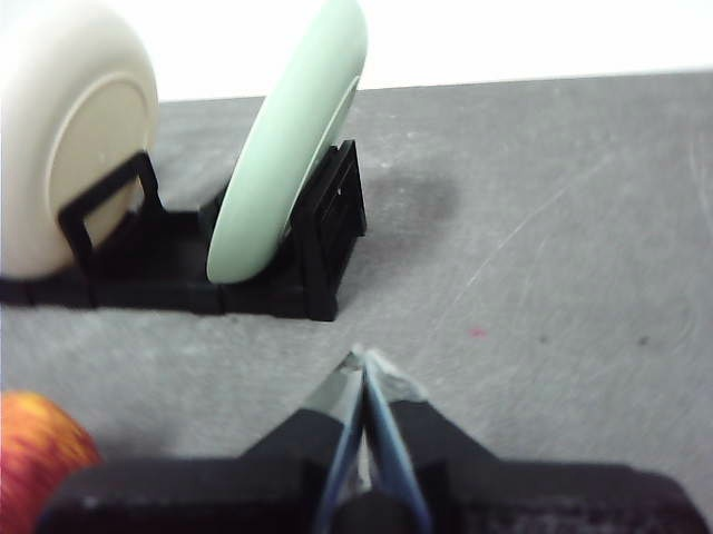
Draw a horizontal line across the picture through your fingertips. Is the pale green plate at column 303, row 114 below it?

no

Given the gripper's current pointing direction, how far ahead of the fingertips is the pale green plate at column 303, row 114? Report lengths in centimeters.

13.6 cm

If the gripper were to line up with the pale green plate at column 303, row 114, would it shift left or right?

left

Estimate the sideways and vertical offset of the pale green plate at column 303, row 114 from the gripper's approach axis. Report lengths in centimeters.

left: 2.9 cm, up: 5.3 cm

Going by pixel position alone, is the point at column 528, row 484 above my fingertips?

no

